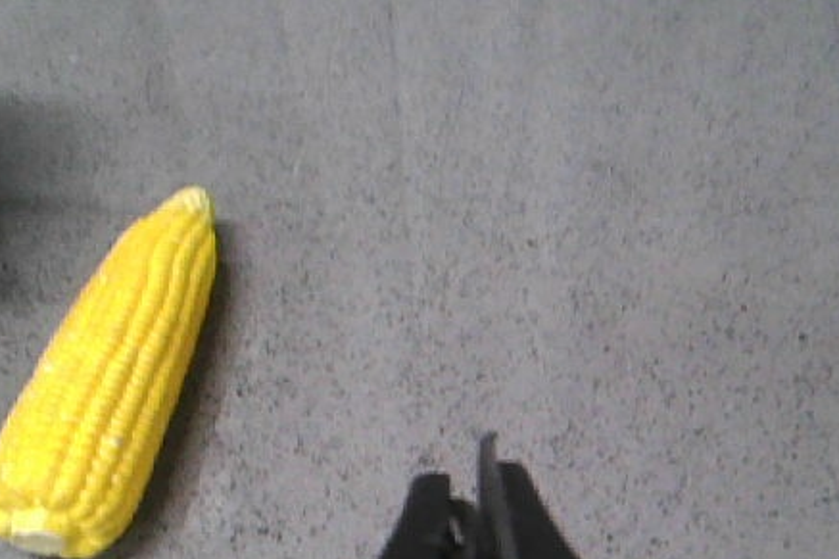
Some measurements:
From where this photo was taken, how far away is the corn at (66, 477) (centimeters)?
Approximately 30.3 cm
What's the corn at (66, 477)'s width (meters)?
Approximately 0.048 m
